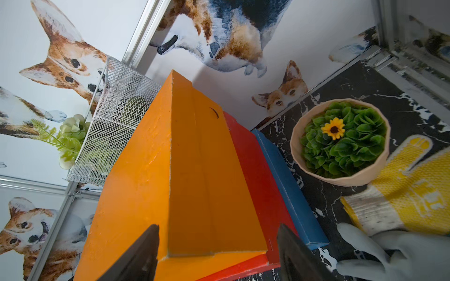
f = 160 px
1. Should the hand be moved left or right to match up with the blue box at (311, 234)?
right
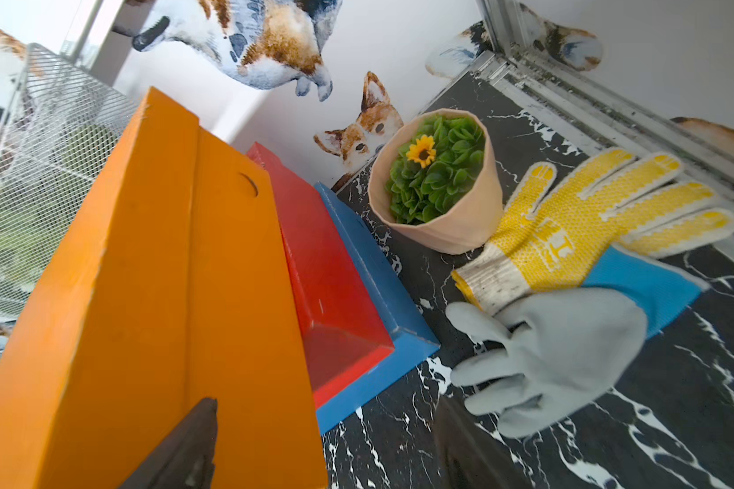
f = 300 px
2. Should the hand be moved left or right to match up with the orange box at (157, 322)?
left
